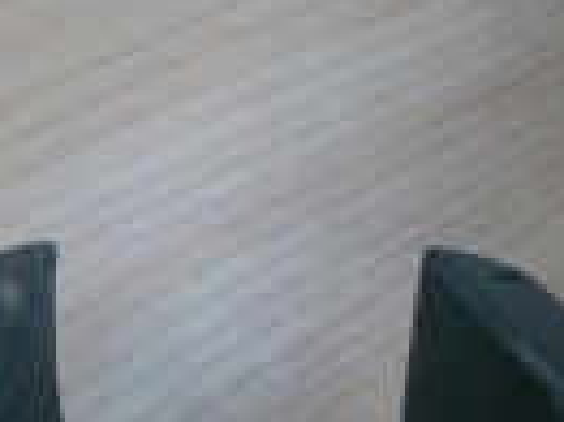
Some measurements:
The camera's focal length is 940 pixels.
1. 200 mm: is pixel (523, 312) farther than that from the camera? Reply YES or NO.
NO.
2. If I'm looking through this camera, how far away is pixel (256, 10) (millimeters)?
Roughly 210 mm from the viewpoint.
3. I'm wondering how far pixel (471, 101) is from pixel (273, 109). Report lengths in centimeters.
The distance is about 4.3 cm.
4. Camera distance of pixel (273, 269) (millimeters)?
I'd say 167 mm.
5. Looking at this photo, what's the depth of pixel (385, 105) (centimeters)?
Its depth is about 19.9 cm.
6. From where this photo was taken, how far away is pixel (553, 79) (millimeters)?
About 215 mm from the camera.
